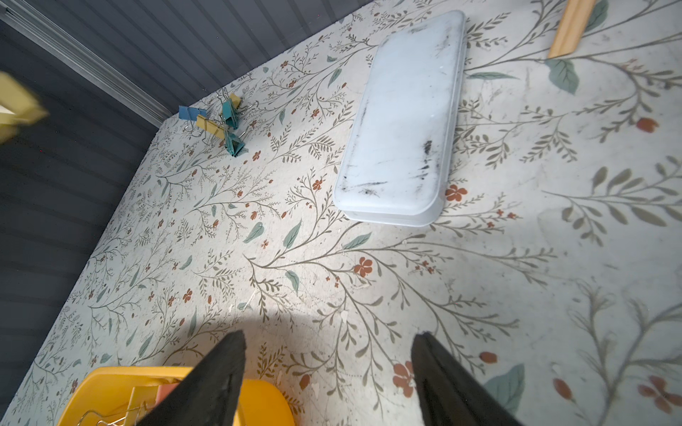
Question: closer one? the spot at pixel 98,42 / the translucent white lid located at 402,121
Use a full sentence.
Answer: Measured from the camera, the closer of the spot at pixel 98,42 and the translucent white lid located at 402,121 is the translucent white lid located at 402,121.

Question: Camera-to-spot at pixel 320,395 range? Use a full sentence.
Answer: In this image, the depth of the spot at pixel 320,395 is roughly 176 mm.

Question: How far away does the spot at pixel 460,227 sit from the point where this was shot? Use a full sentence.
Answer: The camera sees the spot at pixel 460,227 at a depth of 173 mm.

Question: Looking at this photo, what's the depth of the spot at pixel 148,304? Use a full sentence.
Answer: The z-distance from the camera to the spot at pixel 148,304 is 350 mm.

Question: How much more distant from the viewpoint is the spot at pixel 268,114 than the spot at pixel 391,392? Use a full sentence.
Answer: The depth of the spot at pixel 268,114 minus the depth of the spot at pixel 391,392 comes out to 240 mm.

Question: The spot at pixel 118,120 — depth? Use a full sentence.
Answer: The spot at pixel 118,120 has a depth from the camera of 659 mm.

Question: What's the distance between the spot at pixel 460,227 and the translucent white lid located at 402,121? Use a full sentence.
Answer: The spot at pixel 460,227 and the translucent white lid located at 402,121 sit about 92 mm from each other.

